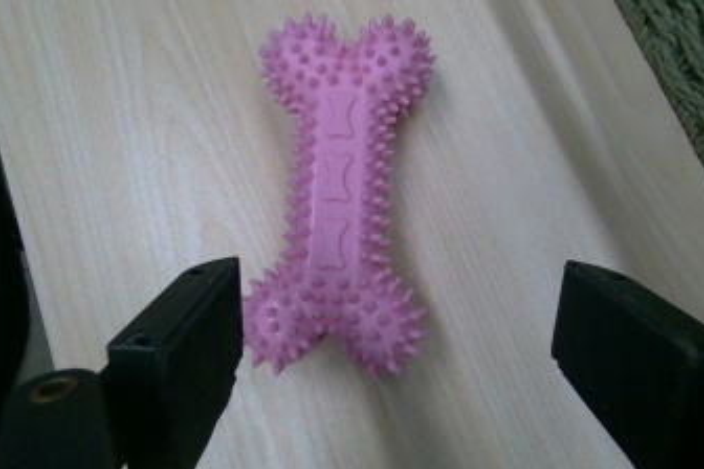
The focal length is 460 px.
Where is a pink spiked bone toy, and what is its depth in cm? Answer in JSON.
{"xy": [346, 86], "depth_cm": 14.7}
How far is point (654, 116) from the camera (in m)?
0.166
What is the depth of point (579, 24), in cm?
17.3
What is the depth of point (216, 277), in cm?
8.7
